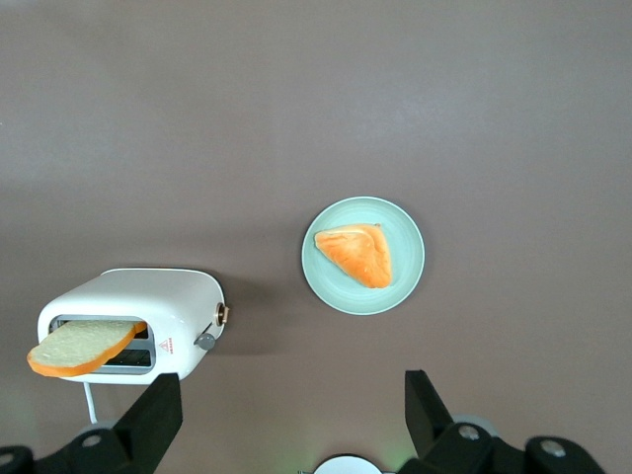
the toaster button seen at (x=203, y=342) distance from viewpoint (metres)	0.533
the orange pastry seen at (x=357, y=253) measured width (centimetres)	9.5
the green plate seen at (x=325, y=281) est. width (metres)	0.202
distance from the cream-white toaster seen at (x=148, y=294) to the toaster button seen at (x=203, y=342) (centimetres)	10.4
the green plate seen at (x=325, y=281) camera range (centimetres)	64.5
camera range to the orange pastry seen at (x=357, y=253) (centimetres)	59.9
